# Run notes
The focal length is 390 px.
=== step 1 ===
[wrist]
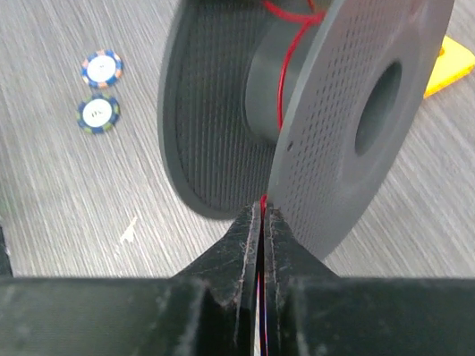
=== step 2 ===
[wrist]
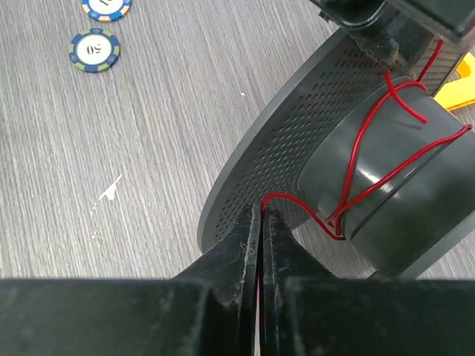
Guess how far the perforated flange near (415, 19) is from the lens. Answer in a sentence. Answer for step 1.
The camera's distance to the perforated flange near (415, 19) comes out to 15.7 centimetres.

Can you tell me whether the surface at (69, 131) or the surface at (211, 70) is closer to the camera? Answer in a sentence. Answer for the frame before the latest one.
In the comparison between the surface at (69, 131) and the surface at (211, 70), the closer to the camera is the surface at (211, 70).

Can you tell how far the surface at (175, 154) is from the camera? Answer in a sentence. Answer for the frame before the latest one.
From where the picture was taken, the surface at (175, 154) is about 16.8 centimetres away.

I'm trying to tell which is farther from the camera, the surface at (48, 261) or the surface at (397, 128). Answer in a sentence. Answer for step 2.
Between the surface at (48, 261) and the surface at (397, 128), the one lying at greater depth is the surface at (48, 261).

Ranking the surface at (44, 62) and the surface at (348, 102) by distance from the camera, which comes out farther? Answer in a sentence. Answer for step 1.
Of the surface at (44, 62) and the surface at (348, 102), the camera is farther from the surface at (44, 62).

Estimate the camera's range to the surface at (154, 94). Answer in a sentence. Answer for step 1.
The scene depth at the surface at (154, 94) is 36.3 centimetres.

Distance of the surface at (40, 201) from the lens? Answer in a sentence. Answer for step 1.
The surface at (40, 201) is at a depth of 34.8 centimetres.

